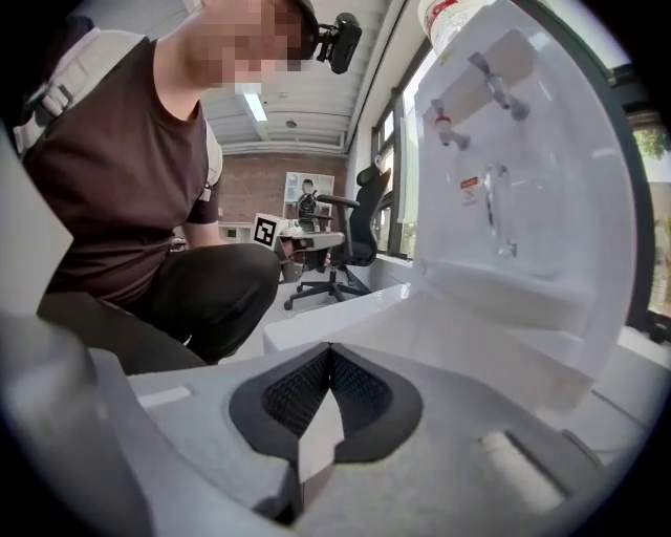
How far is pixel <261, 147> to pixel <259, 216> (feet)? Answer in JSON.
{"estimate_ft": 13.2}
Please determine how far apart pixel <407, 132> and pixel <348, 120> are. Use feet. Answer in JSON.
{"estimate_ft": 6.0}
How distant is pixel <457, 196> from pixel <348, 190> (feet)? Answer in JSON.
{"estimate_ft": 10.5}
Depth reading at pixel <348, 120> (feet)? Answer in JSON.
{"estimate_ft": 8.1}
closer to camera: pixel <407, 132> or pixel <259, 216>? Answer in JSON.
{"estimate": "pixel <259, 216>"}
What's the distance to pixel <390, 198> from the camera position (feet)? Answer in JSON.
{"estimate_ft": 5.6}
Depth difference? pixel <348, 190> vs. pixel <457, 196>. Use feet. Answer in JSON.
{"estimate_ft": 9.4}
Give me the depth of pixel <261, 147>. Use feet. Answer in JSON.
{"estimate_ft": 9.9}
